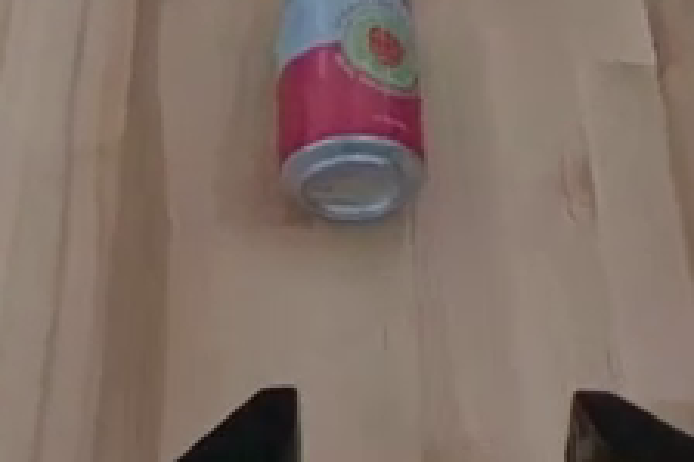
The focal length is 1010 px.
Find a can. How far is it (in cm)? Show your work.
Position in the image: (348, 75)
Edge pixels: (280, 87), (417, 83)
Size in pixels = sqrt((417 - 280)^2 + (87 - 83)^2) = 137 px
Physical size: about 6.1 cm
Depth = focal length * physical size / size in pixels = 1010 * 6.1 / 137 = 45.0 cm
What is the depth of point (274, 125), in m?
0.497
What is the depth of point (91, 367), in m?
0.430
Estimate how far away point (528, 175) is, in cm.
49.7
